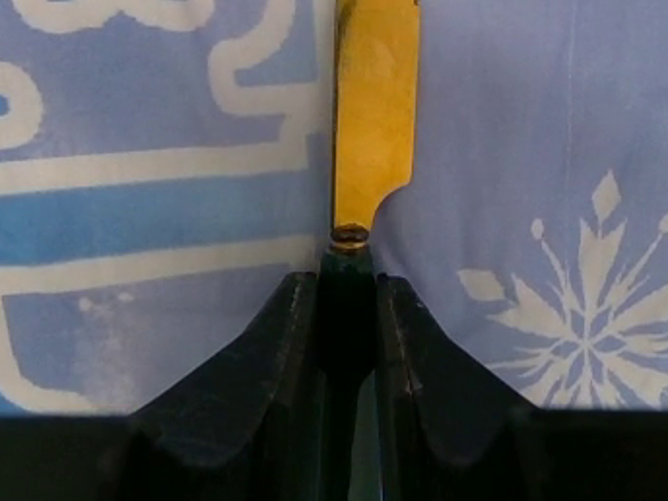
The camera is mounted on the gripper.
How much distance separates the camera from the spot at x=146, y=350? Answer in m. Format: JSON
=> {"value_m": 0.142}
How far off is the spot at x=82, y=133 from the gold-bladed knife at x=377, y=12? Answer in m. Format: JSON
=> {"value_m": 0.054}
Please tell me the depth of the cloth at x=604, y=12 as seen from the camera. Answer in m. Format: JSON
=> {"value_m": 0.147}
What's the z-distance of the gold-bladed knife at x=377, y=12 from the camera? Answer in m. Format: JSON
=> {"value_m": 0.129}
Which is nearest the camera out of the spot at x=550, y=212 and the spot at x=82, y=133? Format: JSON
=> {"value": "spot at x=82, y=133"}
